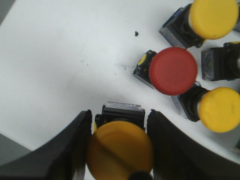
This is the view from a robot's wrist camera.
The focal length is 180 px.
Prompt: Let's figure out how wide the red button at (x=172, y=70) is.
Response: That'd be about 38 mm.

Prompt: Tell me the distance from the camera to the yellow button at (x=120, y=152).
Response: 98 mm or so.

